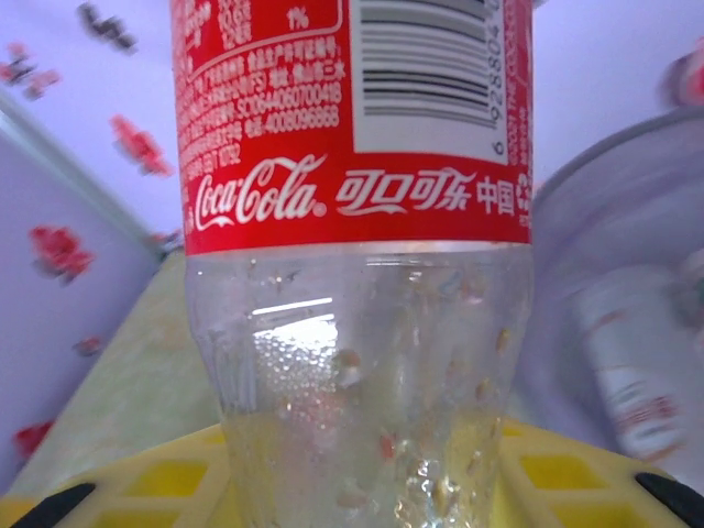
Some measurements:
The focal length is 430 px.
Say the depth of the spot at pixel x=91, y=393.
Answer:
28.4 inches.
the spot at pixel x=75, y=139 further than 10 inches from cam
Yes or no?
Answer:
Yes.
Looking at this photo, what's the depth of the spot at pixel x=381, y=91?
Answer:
2.4 inches.
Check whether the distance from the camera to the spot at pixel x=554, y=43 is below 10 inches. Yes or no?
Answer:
No.
